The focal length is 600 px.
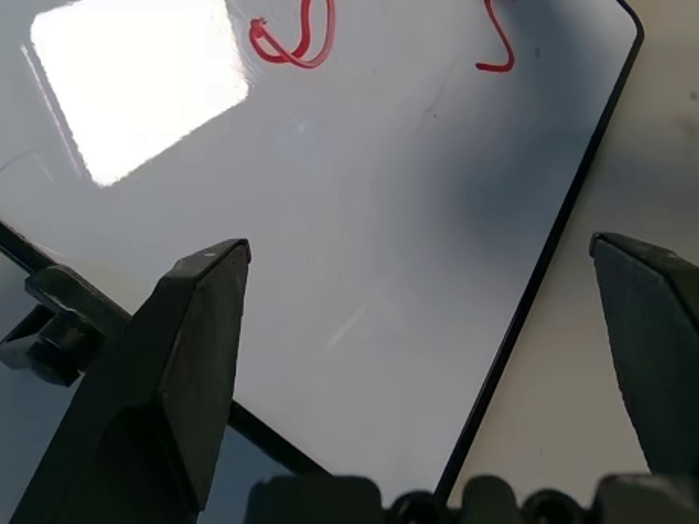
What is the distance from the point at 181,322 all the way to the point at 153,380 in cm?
1.2

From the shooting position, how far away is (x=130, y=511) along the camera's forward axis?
0.264 ft

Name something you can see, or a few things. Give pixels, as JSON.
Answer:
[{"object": "red wavy scribble", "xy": [497, 32]}, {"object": "black side knob", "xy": [52, 334]}]

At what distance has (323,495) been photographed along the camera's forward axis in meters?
0.067

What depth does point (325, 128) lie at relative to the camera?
0.673 ft

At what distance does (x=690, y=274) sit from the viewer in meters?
0.096

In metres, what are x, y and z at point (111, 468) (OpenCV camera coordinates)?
(-0.029, 0.025, 0.076)

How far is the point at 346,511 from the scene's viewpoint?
0.065 meters

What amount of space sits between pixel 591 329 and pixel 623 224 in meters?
0.057

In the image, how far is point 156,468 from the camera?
0.085 m

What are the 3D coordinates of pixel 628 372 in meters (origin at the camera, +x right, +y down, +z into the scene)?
(0.050, 0.020, 0.106)

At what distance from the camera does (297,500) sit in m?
0.067

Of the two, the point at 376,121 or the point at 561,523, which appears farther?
the point at 376,121

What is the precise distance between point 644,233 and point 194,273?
0.668 feet

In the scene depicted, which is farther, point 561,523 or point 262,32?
point 262,32

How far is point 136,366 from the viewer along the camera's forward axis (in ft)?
0.270
